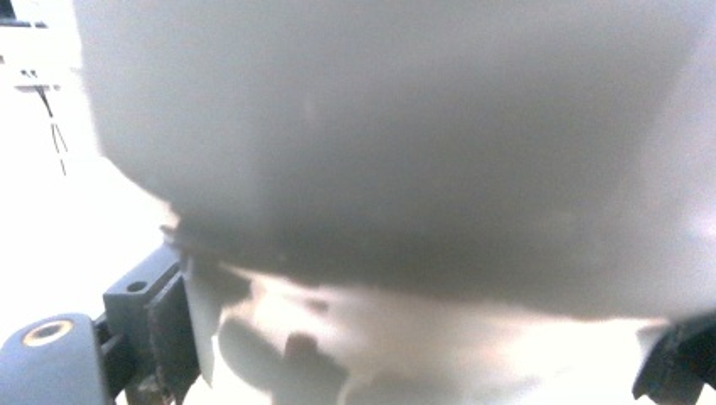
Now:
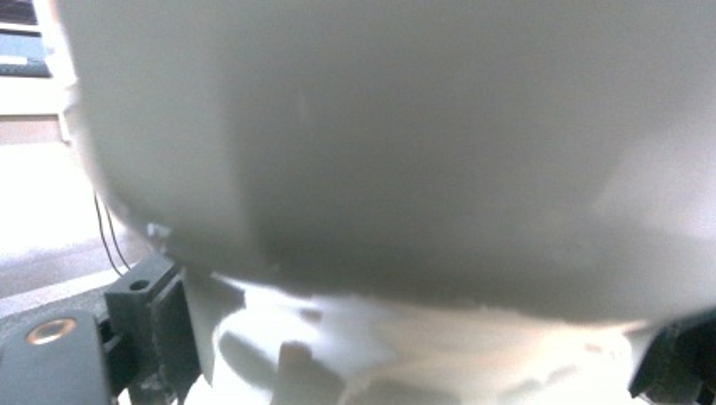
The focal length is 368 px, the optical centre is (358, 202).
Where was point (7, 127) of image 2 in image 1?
out of view
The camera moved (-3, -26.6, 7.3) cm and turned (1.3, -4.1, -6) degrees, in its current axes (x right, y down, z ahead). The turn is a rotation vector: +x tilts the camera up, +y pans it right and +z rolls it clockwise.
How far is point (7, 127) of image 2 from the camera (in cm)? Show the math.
In image 1: out of view, so can't triangulate
Depth by eye ≈ 113.7 cm
